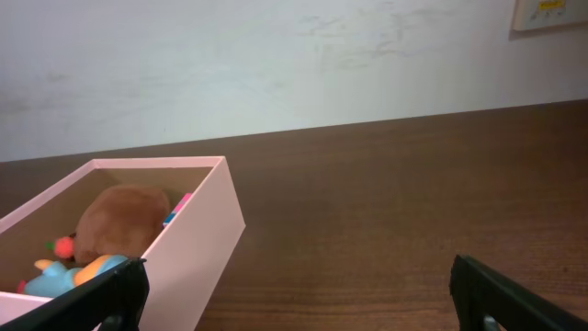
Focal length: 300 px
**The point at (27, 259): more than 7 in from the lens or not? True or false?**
true

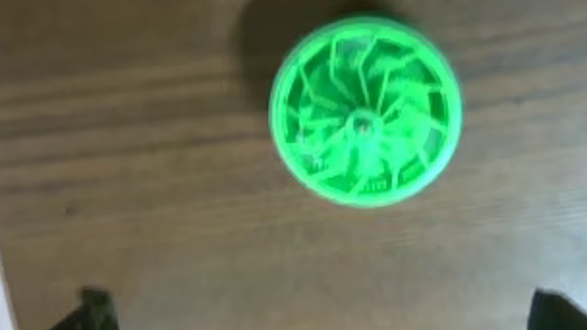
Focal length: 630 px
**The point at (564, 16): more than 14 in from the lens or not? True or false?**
false

